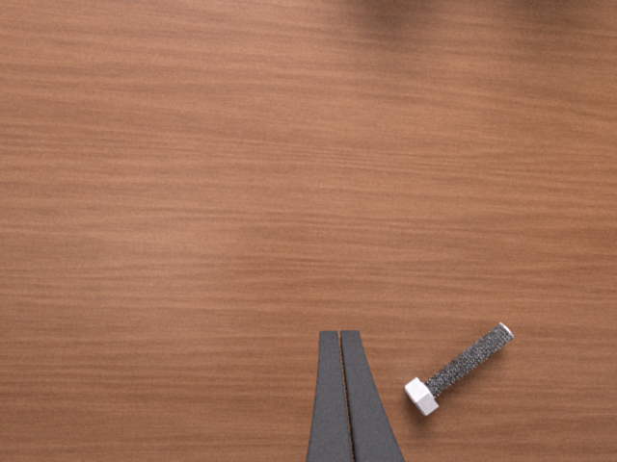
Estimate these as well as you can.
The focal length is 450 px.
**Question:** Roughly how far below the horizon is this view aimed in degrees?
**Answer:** ~79°

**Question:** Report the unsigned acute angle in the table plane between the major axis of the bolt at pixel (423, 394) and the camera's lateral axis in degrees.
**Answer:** ~37°

